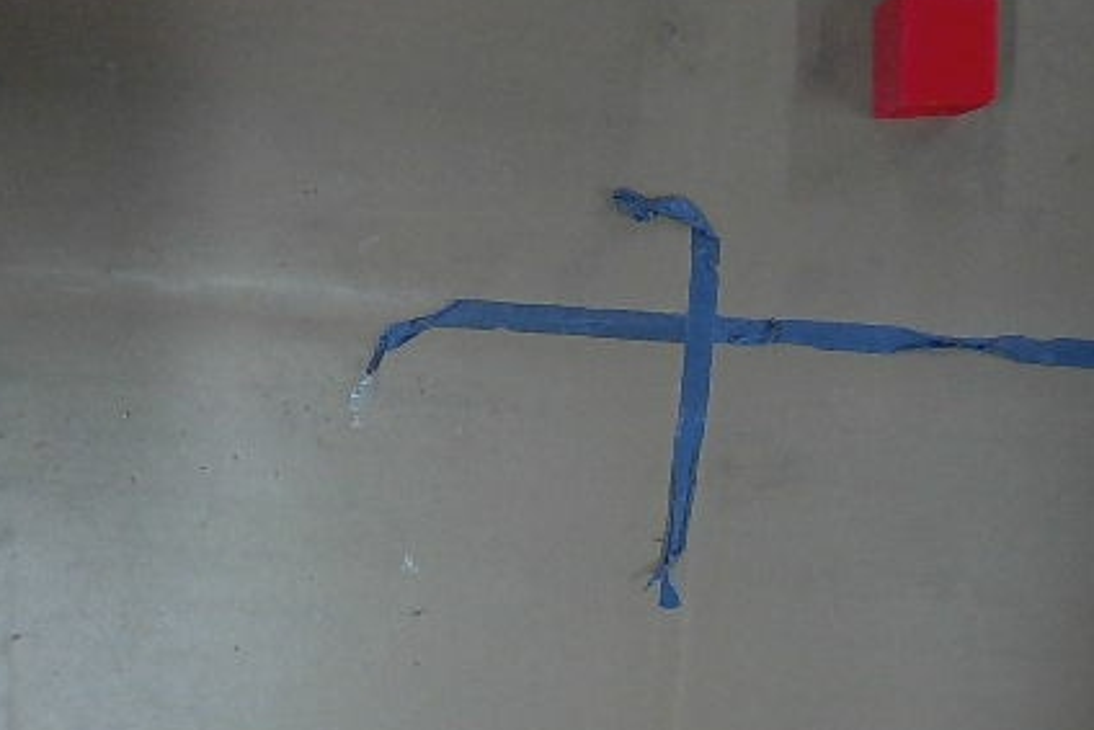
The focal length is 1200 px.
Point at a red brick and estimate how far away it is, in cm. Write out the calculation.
Position in the image: (932, 27)
Edge pixels: (875, 20), (999, 20)
Apparent size = 999 - 875 = 124 px
True size ~ 3.9 cm
Depth = focal length * true size / apparent size = 1200 * 3.9 / 124 = 37.7 cm
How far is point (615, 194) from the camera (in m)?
0.418
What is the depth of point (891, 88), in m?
0.395
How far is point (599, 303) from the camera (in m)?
0.424
